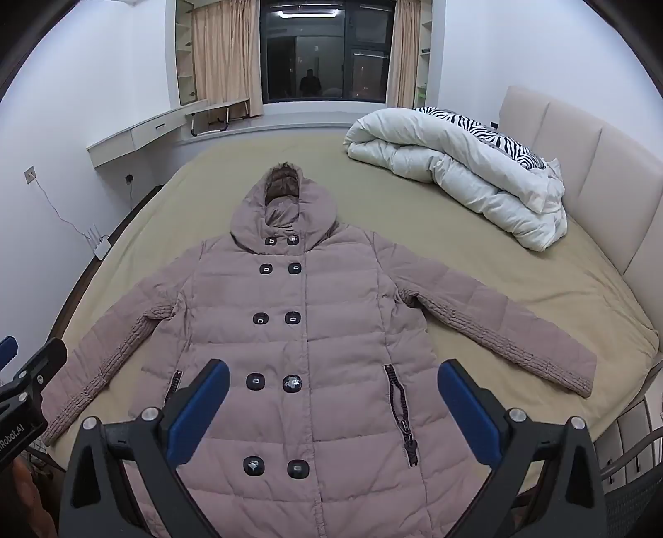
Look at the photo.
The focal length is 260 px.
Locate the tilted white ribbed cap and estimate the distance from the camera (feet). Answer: I can't spot any tilted white ribbed cap.
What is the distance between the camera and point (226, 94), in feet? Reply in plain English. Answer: From where the picture was taken, point (226, 94) is about 6.4 ft away.
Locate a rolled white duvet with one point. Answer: (456, 174)
